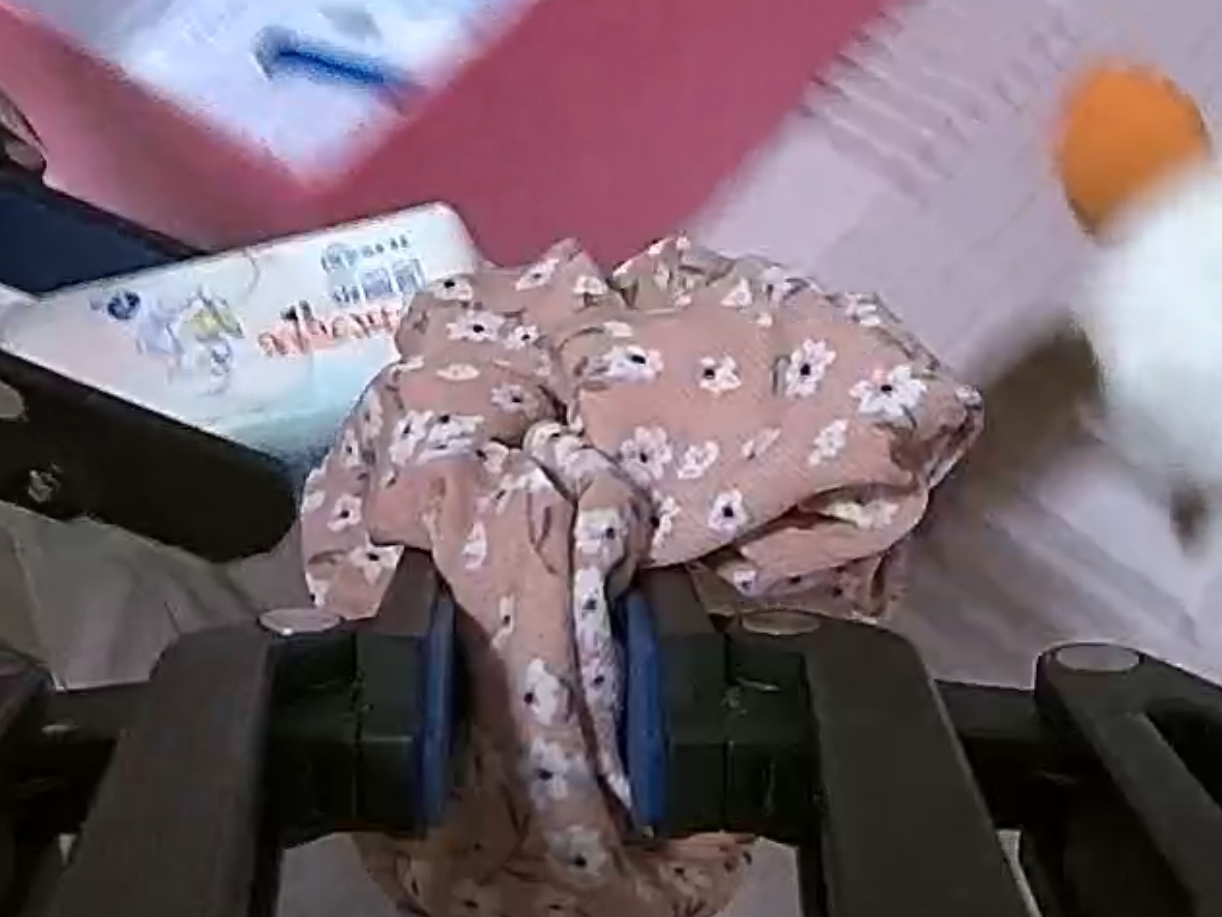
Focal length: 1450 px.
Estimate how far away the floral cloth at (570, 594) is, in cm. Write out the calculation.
Real size ≈ 7.0 cm
Edges: (403, 904), (750, 262)
Size in the image = √((750 − 403)² + (904 − 262)²) = 730 px
Distance = focal length × real size / size in the image = 1450 × 7.0 / 730 = 13.9 cm
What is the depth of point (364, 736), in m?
0.097
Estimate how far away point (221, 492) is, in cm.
19.1
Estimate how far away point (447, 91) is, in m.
0.277
